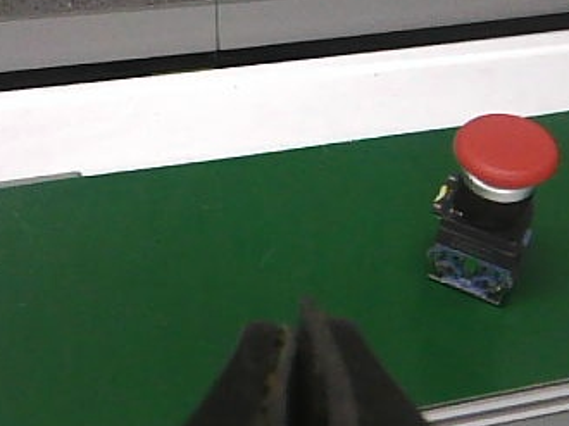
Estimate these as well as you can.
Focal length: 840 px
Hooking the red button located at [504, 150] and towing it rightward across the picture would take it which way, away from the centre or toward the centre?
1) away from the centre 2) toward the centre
1
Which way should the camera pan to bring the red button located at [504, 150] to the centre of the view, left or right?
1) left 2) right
2
